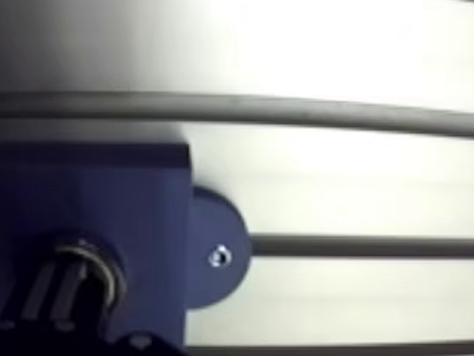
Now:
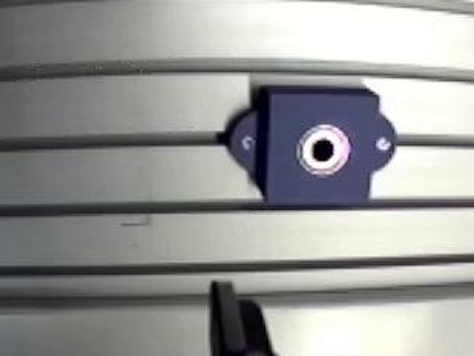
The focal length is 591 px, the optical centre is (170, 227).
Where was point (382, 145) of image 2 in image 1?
[220, 259]
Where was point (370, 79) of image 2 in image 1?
[201, 128]
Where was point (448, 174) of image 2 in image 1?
[369, 305]
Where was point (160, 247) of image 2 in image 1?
out of view
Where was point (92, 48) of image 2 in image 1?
out of view
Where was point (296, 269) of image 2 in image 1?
out of view
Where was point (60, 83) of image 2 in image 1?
out of view
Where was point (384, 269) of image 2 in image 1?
out of view
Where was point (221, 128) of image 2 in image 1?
out of view
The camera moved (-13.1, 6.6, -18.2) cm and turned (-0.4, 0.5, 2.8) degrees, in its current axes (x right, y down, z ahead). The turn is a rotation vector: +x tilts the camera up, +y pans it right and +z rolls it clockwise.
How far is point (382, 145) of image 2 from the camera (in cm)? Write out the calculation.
Match in image 1: (220, 259)
Lens distortion: too large to triangulate
Depth by eye ≈ 38.7 cm
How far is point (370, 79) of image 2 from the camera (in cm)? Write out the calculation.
Match in image 1: (201, 128)
Lens distortion: too large to triangulate
Depth by eye ≈ 37.7 cm
